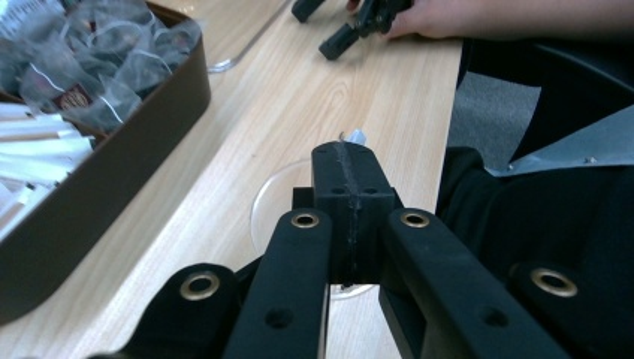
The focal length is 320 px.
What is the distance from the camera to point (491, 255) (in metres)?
0.293

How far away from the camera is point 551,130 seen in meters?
0.417

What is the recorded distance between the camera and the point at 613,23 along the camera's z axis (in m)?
0.341

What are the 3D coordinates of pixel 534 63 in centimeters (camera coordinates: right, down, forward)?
(27.4, -14.4, 40.1)

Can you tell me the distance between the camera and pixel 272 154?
0.280 metres

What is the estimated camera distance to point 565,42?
37.4 centimetres

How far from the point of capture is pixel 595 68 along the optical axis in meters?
0.346

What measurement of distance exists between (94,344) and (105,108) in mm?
145

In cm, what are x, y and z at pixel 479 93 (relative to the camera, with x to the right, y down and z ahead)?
(72.3, -37.7, 142.1)

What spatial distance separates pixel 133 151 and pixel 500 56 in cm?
45.4

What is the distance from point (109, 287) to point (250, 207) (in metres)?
0.105

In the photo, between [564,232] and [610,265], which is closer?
[610,265]

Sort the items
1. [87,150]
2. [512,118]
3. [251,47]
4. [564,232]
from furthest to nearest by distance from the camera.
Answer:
[512,118] > [251,47] > [564,232] > [87,150]

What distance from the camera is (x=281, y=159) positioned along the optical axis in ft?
0.914

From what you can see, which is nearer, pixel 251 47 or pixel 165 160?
pixel 165 160

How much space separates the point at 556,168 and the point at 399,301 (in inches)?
12.78

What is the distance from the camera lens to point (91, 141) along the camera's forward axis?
0.205 meters

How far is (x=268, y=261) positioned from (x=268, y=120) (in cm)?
24.8

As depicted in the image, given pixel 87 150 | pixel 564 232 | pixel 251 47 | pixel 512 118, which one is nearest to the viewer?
pixel 87 150

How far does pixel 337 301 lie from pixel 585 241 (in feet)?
0.612

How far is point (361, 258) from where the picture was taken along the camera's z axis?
0.090 meters

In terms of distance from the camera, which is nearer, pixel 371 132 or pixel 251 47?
pixel 371 132

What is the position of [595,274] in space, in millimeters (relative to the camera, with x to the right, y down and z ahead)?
(188, 64, 215)
